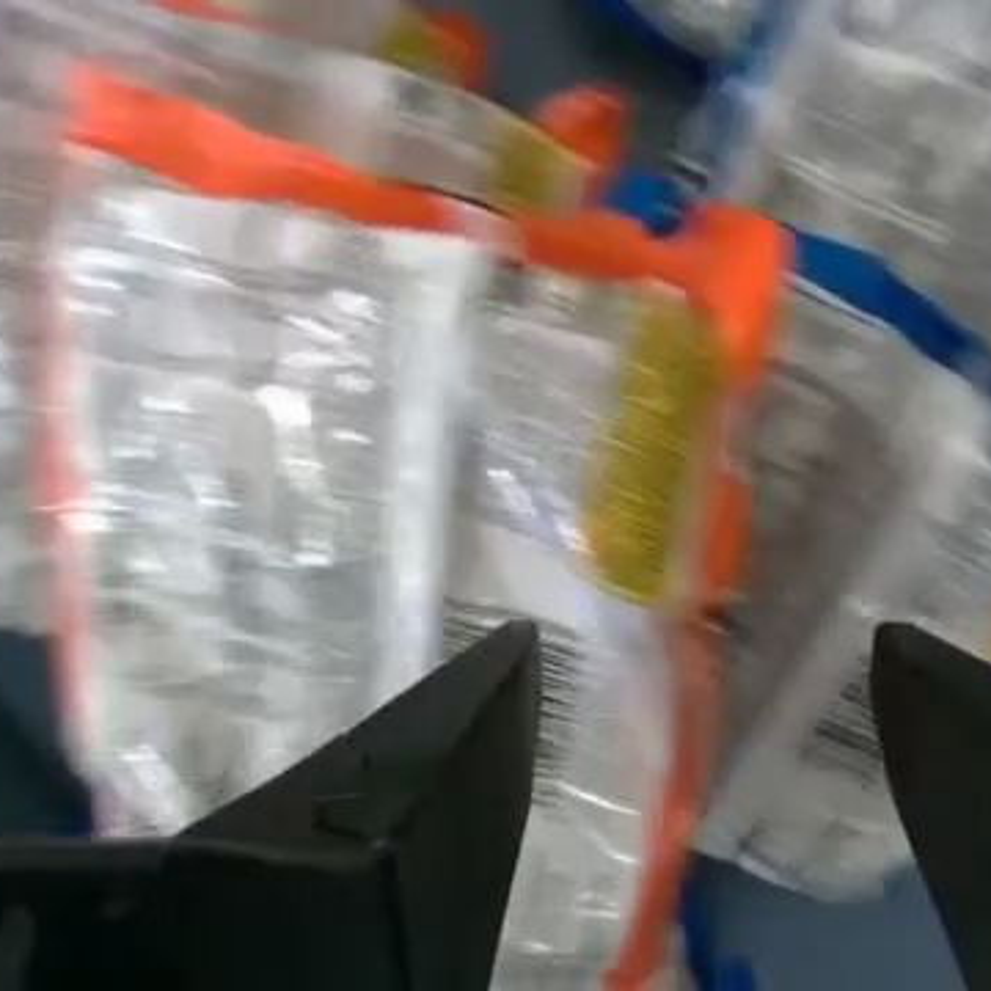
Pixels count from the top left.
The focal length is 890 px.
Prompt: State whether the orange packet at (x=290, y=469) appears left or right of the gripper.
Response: left

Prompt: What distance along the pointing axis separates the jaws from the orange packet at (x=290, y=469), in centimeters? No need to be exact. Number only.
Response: 2

